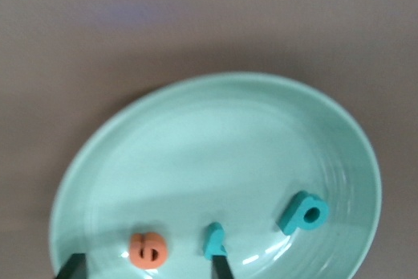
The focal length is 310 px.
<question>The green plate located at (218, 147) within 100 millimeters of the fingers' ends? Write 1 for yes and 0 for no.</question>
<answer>1</answer>
